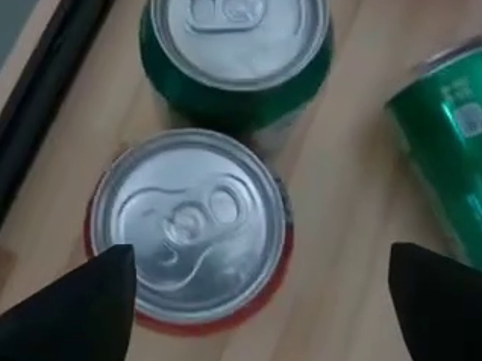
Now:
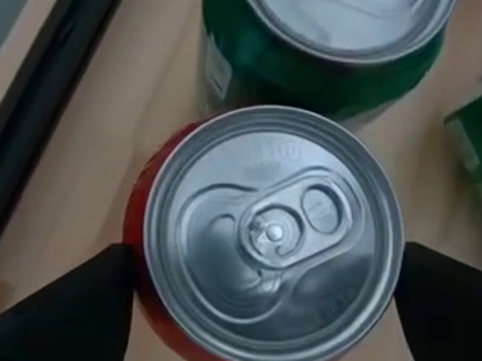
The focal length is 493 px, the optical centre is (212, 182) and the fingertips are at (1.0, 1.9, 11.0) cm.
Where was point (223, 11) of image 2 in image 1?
[152, 57]
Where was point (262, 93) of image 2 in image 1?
[191, 114]
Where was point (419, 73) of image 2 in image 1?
[314, 86]
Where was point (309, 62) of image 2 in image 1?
[217, 92]
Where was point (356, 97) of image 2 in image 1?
[260, 113]
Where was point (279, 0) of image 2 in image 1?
[190, 47]
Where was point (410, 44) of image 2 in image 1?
[294, 68]
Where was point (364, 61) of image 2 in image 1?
[257, 87]
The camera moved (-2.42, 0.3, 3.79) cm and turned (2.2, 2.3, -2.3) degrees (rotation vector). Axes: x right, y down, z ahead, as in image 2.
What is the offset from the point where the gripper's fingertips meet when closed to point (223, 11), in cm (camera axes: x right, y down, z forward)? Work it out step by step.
Same point in image 1: (152, 57)
Lens distortion: small
Without the rotation = (152, 57) rotated by (-2.2, -2.3, 2.3) degrees = (137, 74)
Parallax in x = 137 − 223 = -86 px
Pixels from centre = 137 − 212 = -75 px
Depth = (focal length × move right − pixels from centre × move ahead) ÷ parallax = (493 × (-2.42) − (-75) × 3.79) ÷ (-86) = (-1193.06 − (-284.25)) ÷ (-86) = -908.81 ÷ (-86) = 10.6 cm
Right of the camera = (x − centre x) × depth ÷ focal length = (223 − 212) × 10.6 ÷ 493 = 0.2 cm
Down from the camera = (y − centre y) × depth ÷ focal length = (11 − 182) × 10.6 ÷ 493 = -3.7 cm
Offset = (right, down, depth) − fingertips = (0.2, -3.7, 10.6) − (1.0, 1.9, 11.0) = (-0.8, -5.6, -0.4) cm
Between the fingers? no
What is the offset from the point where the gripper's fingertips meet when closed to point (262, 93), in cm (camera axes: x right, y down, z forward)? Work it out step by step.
Same point in image 1: (191, 114)
Lens distortion: small
Without the rotation = (191, 114) rotated by (-2.2, -2.3, 2.3) degrees = (174, 132)
Parallax in x = 174 − 262 = -88 px
Pixels from centre = 174 − 212 = -38 px
Depth = (focal length × move right − pixels from centre × move ahead) ÷ parallax = (493 × (-2.42) − (-38) × 3.79) ÷ (-88) = (-1193.06 − (-144.02)) ÷ (-88) = -1049.04 ÷ (-88) = 11.9 cm
Right of the camera = (x − centre x) × depth ÷ focal length = (262 − 212) × 11.9 ÷ 493 = 1.2 cm
Down from the camera = (y − centre y) × depth ÷ focal length = (93 − 182) × 11.9 ÷ 493 = -2.1 cm
Offset = (right, down, depth) − fingertips = (1.2, -2.1, 11.9) − (1.0, 1.9, 11.0) = (0.2, -4.0, 0.9) cm
Between the fingers? no
